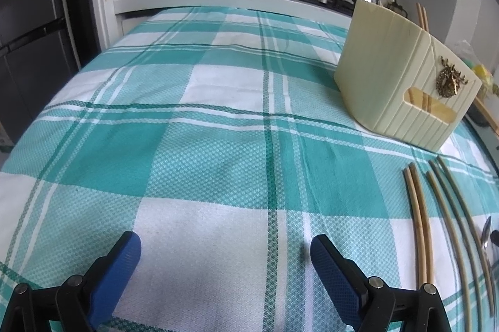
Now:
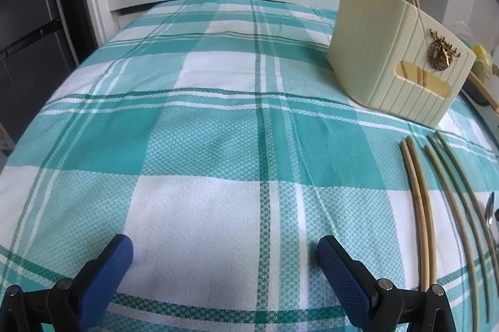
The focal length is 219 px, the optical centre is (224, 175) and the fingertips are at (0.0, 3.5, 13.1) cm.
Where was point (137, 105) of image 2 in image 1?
[140, 118]
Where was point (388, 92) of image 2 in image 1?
[394, 117]
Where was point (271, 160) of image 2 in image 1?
[279, 188]
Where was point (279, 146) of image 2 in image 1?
[287, 172]
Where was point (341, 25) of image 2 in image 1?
[351, 47]
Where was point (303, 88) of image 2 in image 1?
[311, 110]
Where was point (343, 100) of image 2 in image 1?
[350, 124]
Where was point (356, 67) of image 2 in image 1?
[365, 91]
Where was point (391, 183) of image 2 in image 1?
[394, 211]
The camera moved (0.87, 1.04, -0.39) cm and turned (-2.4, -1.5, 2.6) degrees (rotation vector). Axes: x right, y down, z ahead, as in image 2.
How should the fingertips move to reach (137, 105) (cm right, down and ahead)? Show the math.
Same point in image 1: (140, 118)
Lens distortion: too large to triangulate
Estimated depth ≈ 17.7 cm
Right of the camera ≈ -7.8 cm
Down from the camera ≈ -6.3 cm
Offset = (right, down, depth) − fingertips = (-7.8, -6.3, 17.7) − (0.0, 3.5, 13.1) = (-7.8, -9.8, 4.6) cm
Between the fingers? no
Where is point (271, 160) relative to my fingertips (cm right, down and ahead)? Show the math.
Same point in image 1: (279, 188)
Lens distortion: small
Corrected for the turn = (279, 188) rotated by (2.4, 1.5, -2.6) degrees = (285, 176)
Disparity in y = 176 − 160 = 16 px
Pixels from centre = 176 − 175 = 1 px
Depth = (focal length × move down − pixels from centre × move ahead) / disparity = (219 × 1.04 − 1 × (-0.39)) / 16 = (227.76 − (-0.39)) / 16 = 228.15 / 16 = 14.3 cm
Right of the camera = (x − centre x) × depth / focal length = (271 − 224) × 14.3 / 219 = 3.1 cm
Down from the camera = (y − centre y) × depth / focal length = (160 − 175) × 14.3 / 219 = -1.0 cm
Offset = (right, down, depth) − fingertips = (3.1, -1.0, 14.3) − (0.0, 3.5, 13.1) = (3.1, -4.5, 1.2) cm
Between the fingers? no
